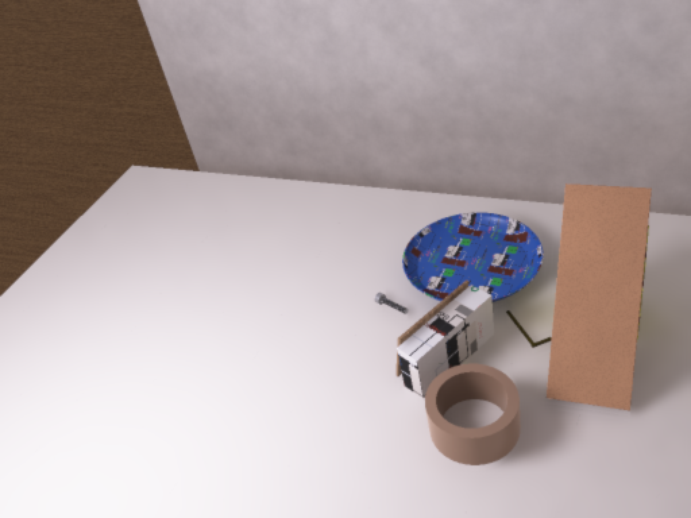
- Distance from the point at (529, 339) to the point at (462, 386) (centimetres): 12
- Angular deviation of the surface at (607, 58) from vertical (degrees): 0
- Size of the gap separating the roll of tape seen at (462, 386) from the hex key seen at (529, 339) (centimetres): 8
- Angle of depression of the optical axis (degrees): 39
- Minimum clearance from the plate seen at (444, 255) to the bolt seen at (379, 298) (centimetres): 3
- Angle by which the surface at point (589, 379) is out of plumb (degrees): 39
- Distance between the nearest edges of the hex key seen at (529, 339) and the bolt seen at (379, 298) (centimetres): 12
